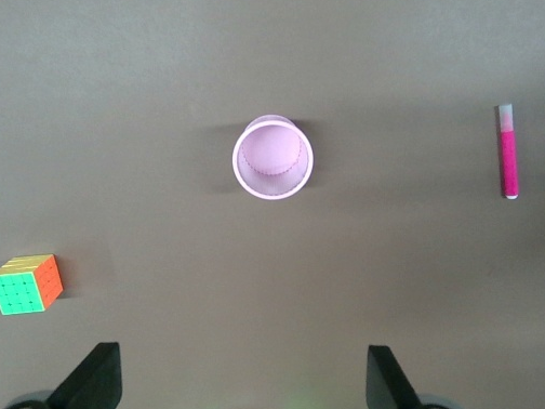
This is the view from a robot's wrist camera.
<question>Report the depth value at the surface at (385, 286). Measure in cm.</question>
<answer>62.9 centimeters</answer>
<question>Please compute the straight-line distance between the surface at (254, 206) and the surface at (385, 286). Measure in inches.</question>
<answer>9.2 inches</answer>
